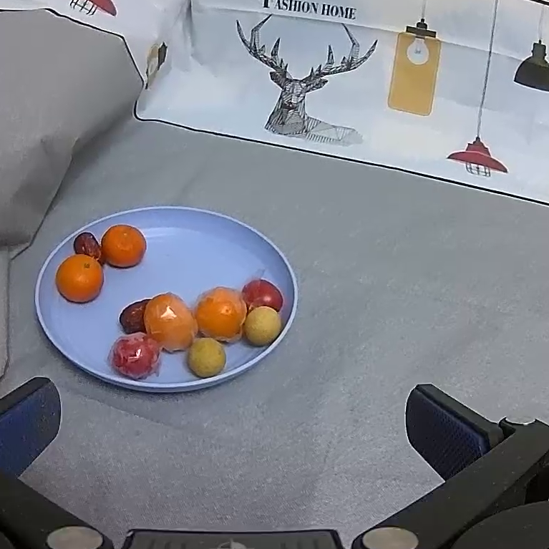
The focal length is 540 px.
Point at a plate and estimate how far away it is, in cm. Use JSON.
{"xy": [196, 250], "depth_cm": 45.3}
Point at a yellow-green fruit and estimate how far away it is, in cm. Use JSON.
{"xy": [204, 356], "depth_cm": 34.8}
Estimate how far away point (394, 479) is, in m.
0.300
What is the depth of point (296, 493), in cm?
29.3
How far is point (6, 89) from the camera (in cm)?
41.8
